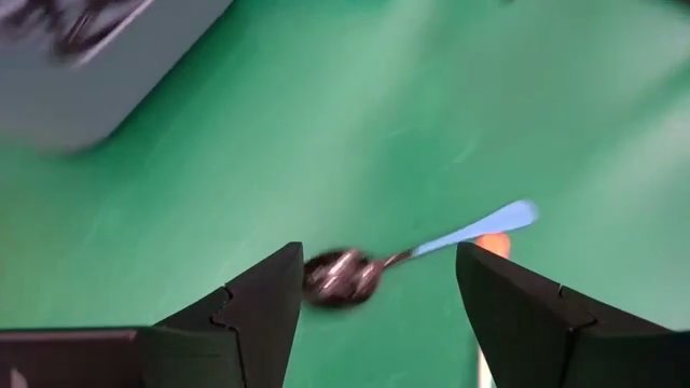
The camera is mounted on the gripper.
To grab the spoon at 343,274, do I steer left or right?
I'm going with left.

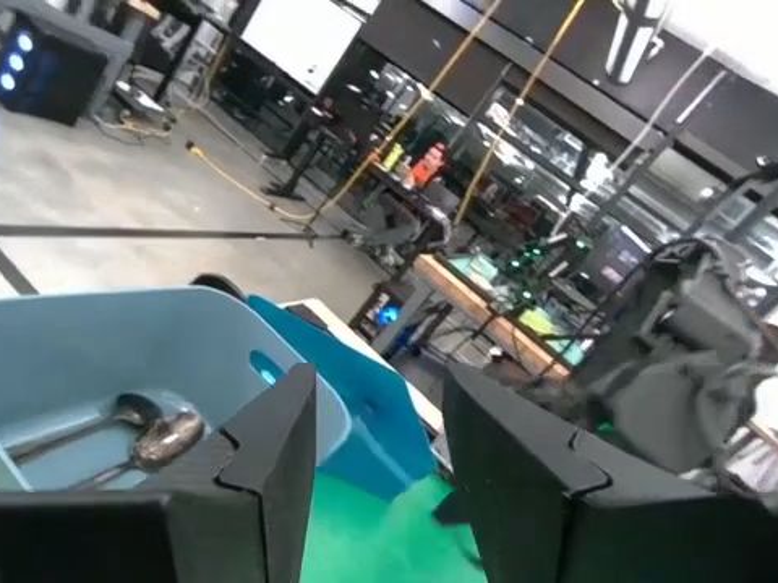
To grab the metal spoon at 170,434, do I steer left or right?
I'm going with left.

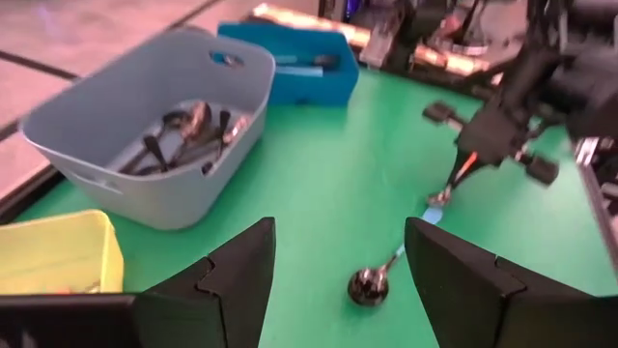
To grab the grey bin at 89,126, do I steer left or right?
I'm going with left.

